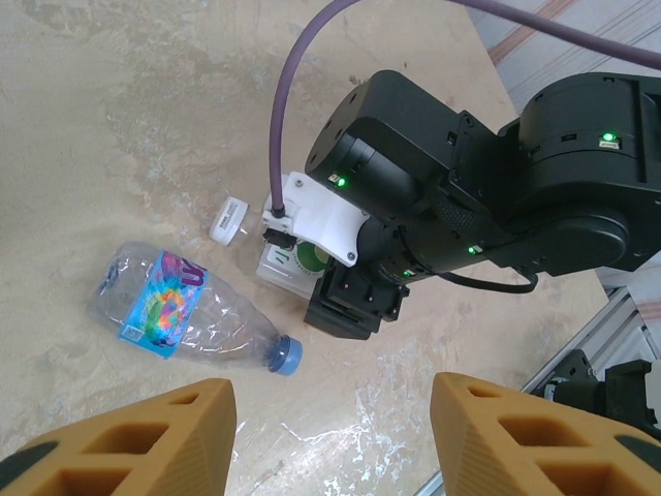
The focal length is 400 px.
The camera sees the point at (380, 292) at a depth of 30.5cm.
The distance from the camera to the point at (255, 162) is 40.2cm.
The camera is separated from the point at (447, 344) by 45.8cm.
